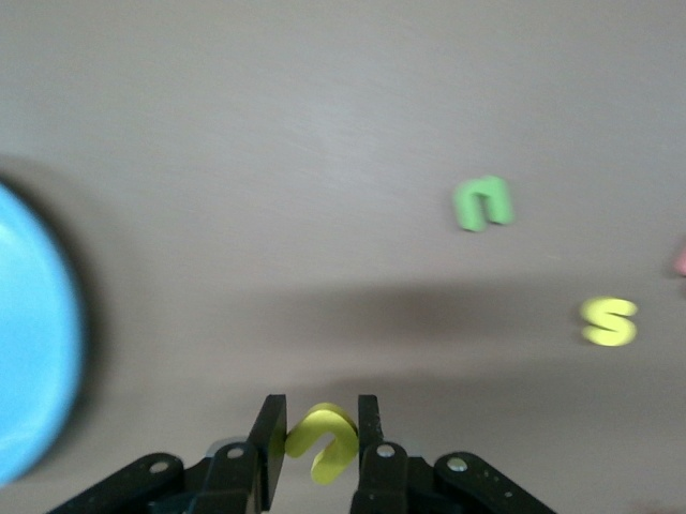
quick check: the spot at [495, 486] or the blue plate near [32, 333] closer to cam? Use a full sentence. Answer: When the spot at [495, 486] and the blue plate near [32, 333] are compared by distance to the camera, the closer is the spot at [495, 486].
So how far away from us is the spot at [31, 377] in this picture? Use a full sentence. Answer: The spot at [31, 377] appears at a camera distance of 23.5 cm.
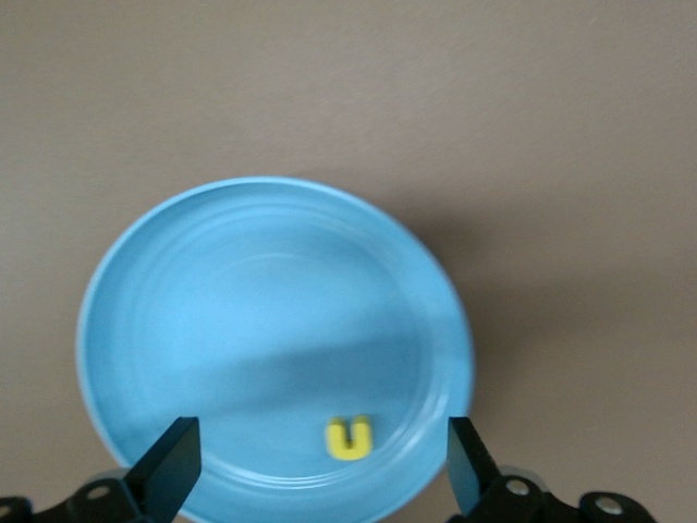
quick check: the blue plate near [218, 282] or the spot at [529, 501] closer to cam? Use a full sentence. Answer: When the blue plate near [218, 282] and the spot at [529, 501] are compared by distance to the camera, the closer is the spot at [529, 501].
So how far away from us is the spot at [424, 113] in this picture? Use a full sentence. Answer: The spot at [424, 113] appears at a camera distance of 20.4 cm.
